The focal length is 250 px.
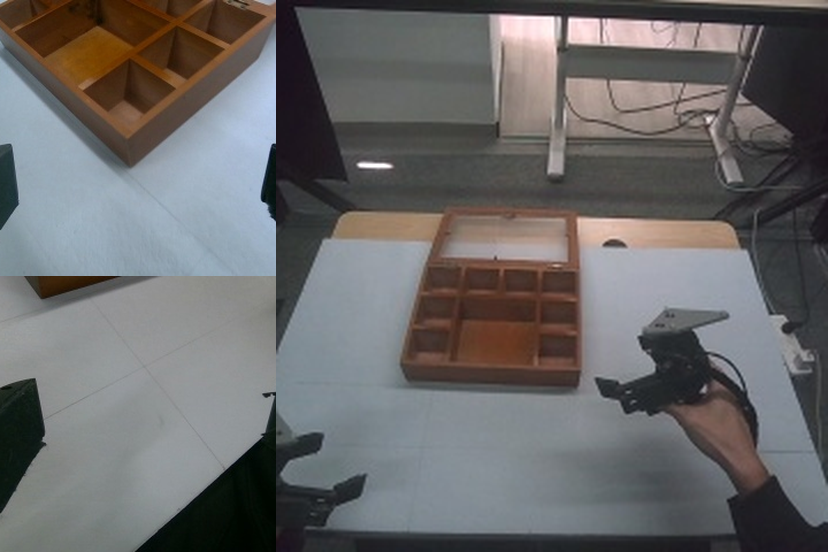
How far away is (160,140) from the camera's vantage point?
0.757ft

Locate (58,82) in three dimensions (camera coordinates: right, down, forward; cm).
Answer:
(-7.3, -5.1, 22.4)

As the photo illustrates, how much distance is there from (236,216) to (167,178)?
0.059 meters

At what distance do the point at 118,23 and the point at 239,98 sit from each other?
0.561 feet

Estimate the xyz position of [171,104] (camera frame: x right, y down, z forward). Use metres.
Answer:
(0.026, -0.026, 0.198)

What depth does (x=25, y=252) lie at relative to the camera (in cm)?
18.8

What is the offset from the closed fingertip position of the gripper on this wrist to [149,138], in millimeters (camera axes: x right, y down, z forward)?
(10, -6, 95)

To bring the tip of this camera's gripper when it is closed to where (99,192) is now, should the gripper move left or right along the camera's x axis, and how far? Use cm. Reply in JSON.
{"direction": "left", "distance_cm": 3.2}

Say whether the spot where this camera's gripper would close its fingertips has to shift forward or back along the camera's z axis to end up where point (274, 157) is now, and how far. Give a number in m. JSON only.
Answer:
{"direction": "back", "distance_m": 0.024}

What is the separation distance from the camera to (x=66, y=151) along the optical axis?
0.235 metres

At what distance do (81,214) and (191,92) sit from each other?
0.444ft

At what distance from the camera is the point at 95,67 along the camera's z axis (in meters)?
0.292

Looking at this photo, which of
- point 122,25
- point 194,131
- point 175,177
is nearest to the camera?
point 175,177

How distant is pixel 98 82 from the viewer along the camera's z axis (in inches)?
8.48

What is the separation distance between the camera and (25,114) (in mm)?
262

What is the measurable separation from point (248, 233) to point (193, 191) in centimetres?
4.8

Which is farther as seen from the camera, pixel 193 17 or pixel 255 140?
pixel 193 17

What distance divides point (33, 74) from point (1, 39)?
0.074m

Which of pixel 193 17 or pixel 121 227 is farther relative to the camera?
pixel 193 17

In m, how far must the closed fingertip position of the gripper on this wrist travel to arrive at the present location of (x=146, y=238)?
0.105

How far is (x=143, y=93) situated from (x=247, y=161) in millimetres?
111

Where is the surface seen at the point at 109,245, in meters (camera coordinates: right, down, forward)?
(-0.022, 0.082, 0.189)

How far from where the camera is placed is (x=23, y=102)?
271 mm

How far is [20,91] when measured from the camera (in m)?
0.280

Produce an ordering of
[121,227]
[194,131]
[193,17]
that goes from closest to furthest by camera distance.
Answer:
[121,227]
[194,131]
[193,17]

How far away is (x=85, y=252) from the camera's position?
187 mm

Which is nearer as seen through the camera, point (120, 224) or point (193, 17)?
point (120, 224)
